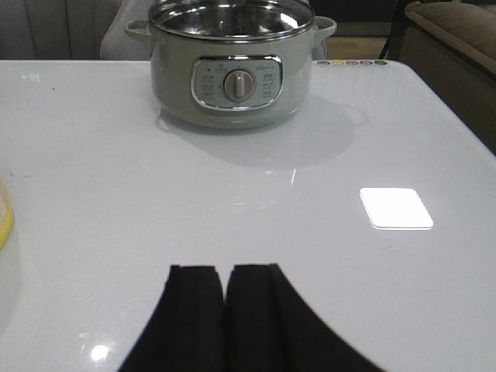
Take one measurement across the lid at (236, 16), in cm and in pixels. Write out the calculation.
True size ~ 23.5 cm
Opposite edges: (149, 20), (313, 13)
Size in pixels = sqrt((313 - 149)**2 + (20 - 13)**2) = 164 px
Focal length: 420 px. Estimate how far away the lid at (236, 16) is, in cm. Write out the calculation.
Depth = focal length * true size / size in pixels = 420 * 23.5 / 164 = 60.2 cm
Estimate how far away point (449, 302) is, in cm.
38.0
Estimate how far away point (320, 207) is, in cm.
48.3
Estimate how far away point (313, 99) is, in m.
0.715
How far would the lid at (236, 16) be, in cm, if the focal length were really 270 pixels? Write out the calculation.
Depth = focal length * true size / size in pixels = 270 * 23.5 / 164 = 38.7 cm
